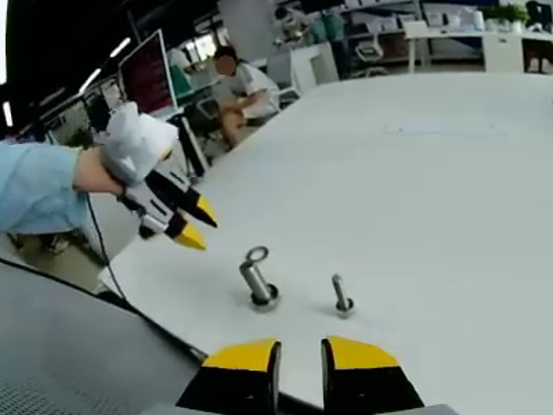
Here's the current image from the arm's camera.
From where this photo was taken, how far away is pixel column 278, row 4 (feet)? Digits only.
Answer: 15.6
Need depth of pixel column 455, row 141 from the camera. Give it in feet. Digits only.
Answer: 1.7
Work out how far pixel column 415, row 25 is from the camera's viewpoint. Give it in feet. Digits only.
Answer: 7.5
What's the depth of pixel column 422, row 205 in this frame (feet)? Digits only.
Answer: 1.3
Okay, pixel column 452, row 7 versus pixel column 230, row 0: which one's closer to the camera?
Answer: pixel column 452, row 7
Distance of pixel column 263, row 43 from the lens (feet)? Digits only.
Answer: 16.9
